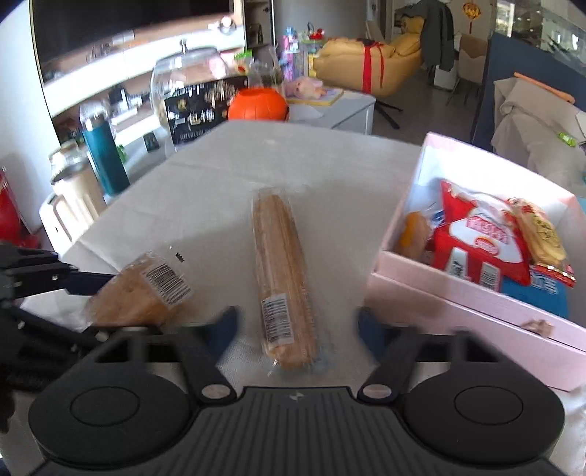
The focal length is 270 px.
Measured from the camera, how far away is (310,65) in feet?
8.922

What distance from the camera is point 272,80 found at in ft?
2.245

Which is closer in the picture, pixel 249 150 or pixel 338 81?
pixel 249 150

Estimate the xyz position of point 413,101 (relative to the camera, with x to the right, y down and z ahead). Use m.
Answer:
(1.151, -1.443, 2.250)

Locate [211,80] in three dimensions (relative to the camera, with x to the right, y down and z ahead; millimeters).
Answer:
(-227, -444, 601)

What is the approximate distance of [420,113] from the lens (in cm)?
198.6

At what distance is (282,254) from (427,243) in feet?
0.346

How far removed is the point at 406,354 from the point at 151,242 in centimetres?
24.3

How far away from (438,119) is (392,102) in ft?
1.549

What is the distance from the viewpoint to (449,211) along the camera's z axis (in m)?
0.218

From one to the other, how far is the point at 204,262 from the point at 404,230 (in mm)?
160

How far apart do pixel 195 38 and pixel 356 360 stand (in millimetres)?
2279

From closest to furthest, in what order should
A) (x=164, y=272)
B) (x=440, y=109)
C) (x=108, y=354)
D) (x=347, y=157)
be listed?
(x=108, y=354)
(x=164, y=272)
(x=347, y=157)
(x=440, y=109)

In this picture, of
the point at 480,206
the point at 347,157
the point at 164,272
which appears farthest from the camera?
the point at 347,157

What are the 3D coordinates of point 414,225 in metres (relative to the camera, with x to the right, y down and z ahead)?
(0.087, -0.017, 0.189)

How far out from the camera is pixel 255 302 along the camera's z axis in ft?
0.628

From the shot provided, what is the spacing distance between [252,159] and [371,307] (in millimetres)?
258

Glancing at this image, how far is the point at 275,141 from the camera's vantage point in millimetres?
379

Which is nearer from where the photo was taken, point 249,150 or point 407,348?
point 407,348

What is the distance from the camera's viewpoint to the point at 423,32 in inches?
43.88

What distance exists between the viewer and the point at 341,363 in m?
0.158

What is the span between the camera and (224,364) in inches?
6.22

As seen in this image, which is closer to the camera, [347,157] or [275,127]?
[347,157]
